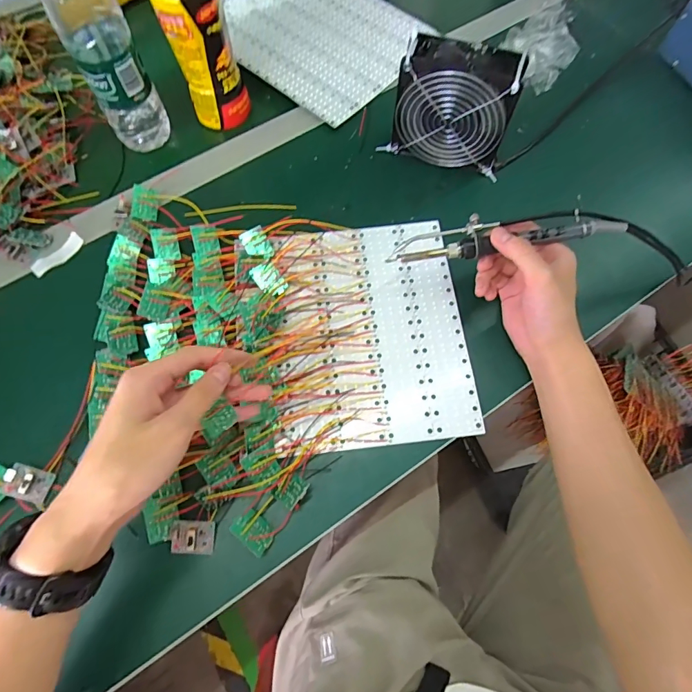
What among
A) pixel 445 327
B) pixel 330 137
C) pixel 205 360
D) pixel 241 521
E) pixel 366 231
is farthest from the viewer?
pixel 330 137

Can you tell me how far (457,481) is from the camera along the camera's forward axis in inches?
42.93

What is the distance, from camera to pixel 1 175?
0.486 metres

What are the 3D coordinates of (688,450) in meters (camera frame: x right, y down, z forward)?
(0.893, 0.273, 1.116)

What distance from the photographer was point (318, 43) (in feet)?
1.931

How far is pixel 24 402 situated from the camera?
1.552ft

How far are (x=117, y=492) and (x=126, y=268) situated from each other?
10.89 inches

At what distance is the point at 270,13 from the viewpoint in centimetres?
60.6

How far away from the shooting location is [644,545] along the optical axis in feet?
1.022

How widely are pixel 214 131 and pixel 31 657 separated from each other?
553 millimetres

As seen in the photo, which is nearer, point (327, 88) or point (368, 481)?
point (368, 481)

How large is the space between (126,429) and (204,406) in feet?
0.168

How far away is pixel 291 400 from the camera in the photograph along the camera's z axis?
41.2cm

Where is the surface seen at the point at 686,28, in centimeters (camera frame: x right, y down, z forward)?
(42.2, -39.3, 53.0)

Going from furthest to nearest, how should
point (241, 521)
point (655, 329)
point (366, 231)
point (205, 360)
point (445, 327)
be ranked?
point (655, 329)
point (366, 231)
point (445, 327)
point (241, 521)
point (205, 360)

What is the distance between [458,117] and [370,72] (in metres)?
0.192

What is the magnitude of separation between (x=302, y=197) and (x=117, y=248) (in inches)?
8.29

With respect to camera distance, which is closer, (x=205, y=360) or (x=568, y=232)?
(x=205, y=360)

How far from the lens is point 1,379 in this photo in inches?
18.13

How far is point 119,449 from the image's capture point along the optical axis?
10.25 inches

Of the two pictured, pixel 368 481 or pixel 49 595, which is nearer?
pixel 49 595

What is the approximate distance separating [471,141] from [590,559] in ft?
1.370

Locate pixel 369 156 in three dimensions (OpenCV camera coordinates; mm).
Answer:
(29, -229, 517)
